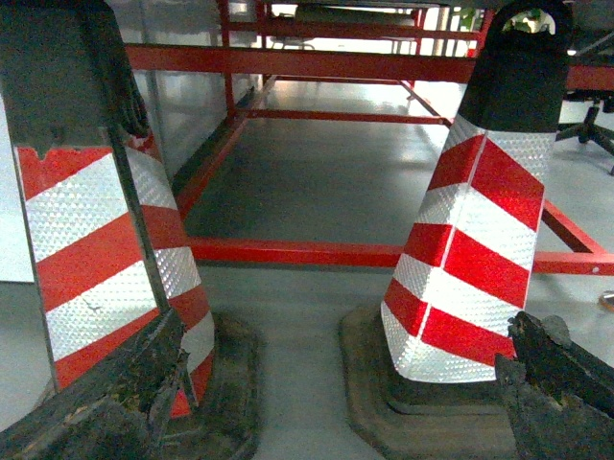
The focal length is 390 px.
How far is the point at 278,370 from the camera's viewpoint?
0.78m

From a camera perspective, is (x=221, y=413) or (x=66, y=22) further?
(x=221, y=413)

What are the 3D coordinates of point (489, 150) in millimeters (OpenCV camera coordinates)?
(222, -114, 493)

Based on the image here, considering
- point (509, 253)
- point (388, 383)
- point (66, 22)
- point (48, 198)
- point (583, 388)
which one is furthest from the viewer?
point (388, 383)

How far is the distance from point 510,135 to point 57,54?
0.51 meters

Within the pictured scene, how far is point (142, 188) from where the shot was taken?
448mm

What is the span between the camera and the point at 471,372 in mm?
632

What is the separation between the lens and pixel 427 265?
23.16 inches

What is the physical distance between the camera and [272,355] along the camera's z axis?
81.0cm

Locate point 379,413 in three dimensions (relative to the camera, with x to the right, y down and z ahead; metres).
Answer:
(0.110, 0.302, 0.671)

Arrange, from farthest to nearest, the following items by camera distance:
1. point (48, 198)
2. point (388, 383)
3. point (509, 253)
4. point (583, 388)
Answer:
point (388, 383), point (509, 253), point (48, 198), point (583, 388)

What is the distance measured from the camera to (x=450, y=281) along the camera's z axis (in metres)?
0.57

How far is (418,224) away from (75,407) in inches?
24.60

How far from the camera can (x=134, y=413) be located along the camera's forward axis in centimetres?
7.7

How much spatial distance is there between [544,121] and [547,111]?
12 millimetres

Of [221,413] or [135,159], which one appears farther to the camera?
[221,413]

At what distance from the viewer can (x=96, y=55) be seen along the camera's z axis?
37.8 cm

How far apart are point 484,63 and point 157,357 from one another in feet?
1.77

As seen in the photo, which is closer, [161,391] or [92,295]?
[161,391]

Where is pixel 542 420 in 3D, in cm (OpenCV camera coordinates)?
(4.9, 3.9, 8.3)

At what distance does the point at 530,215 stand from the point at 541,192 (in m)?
0.03

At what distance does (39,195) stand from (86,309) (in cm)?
14.4

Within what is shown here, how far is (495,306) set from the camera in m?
0.59
